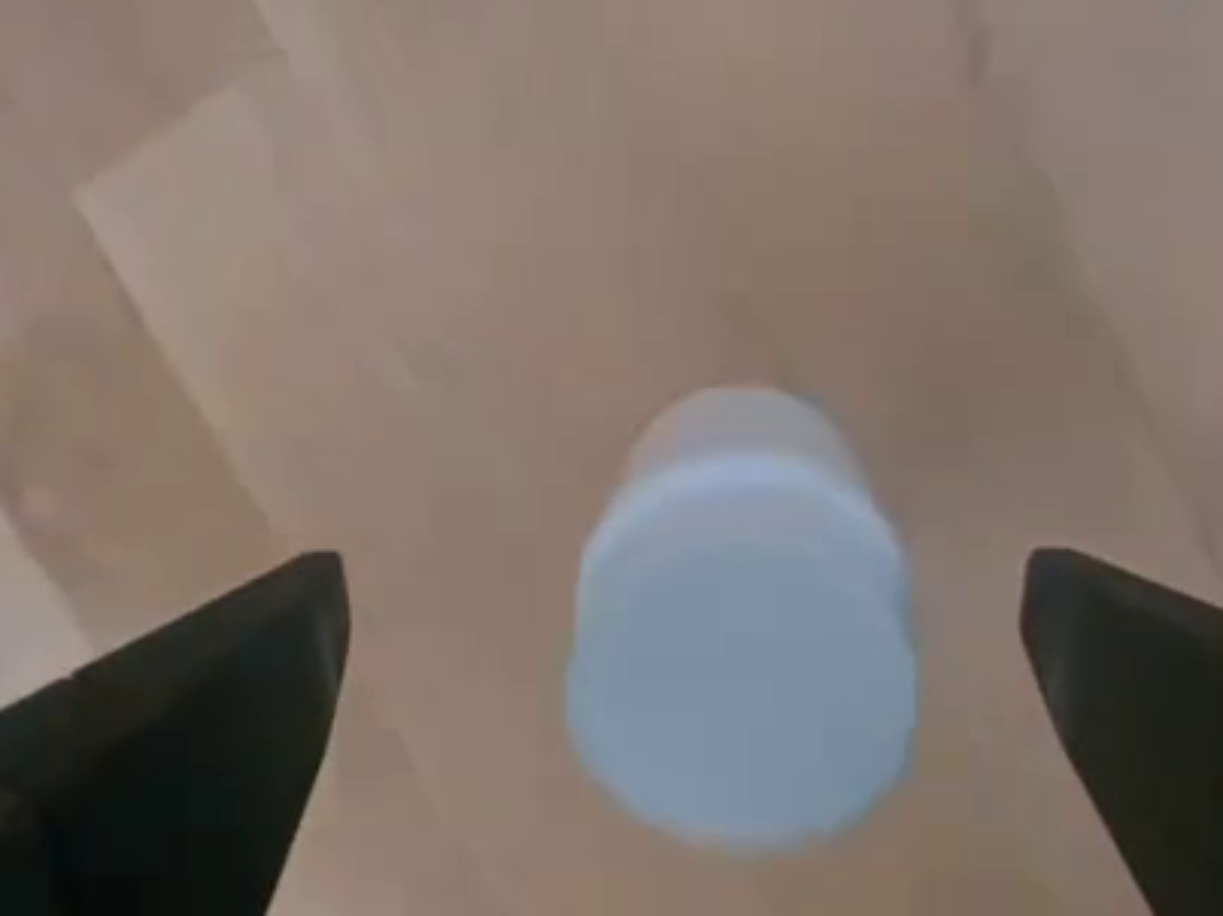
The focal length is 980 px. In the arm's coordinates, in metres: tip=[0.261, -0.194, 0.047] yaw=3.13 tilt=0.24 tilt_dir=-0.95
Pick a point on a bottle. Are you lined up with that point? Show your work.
Bottle: at (748, 617)
Going straight down, the gripper lands at: (673, 613)
Error right in the picture ≈ 0.008 m
Error up in the picture ≈ 0.003 m
Picture right, in the arm's axes = (cos(yaw), sin(yaw)) = (cos(3.13), sin(3.13)) = (-1.000, 0.012)
Picture up, in the arm's axes = (-sin(yaw), cos(yaw)) = (-0.012, -1.000)
Move = error right × picture right + error up × picture up = 0.008 × (-1.000, 0.012) + 0.003 × (-0.012, -1.000) = (-0.008, -0.003) m
Goal = tip + move = (0.261, -0.194) + (-0.008, -0.003) = (0.253, -0.197) m
Distance to move = √((-0.008)² + (-0.003)²) = 0.009 m
Lined up (within 0.02 m)? 0.009 < 0.02, so yes
